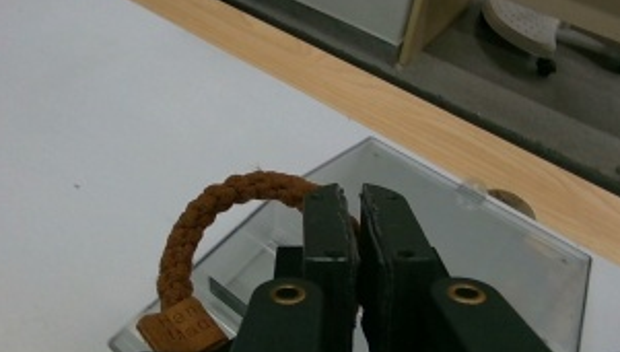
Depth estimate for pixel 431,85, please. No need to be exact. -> 1.52 meters
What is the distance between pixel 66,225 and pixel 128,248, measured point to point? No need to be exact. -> 0.05 meters
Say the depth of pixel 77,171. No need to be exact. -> 0.32 meters
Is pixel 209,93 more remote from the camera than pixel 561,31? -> nope
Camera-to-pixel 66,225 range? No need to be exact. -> 0.29 meters
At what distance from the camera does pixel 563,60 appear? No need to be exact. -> 1.69 meters
